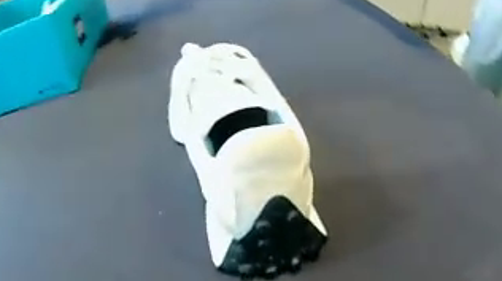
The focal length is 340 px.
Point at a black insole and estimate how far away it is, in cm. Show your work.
Position in the image: (247, 115)
Opposite edges: (206, 142), (265, 110)
Apparent size = √((265 - 206)² + (142 - 110)²) = 67 px
True size ≈ 4.8 cm
Distance from the camera = focal length × true size / apparent size = 340 × 4.8 / 67 = 24.4 cm
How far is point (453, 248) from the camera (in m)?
0.273
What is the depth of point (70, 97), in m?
0.436
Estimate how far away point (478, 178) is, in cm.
33.4
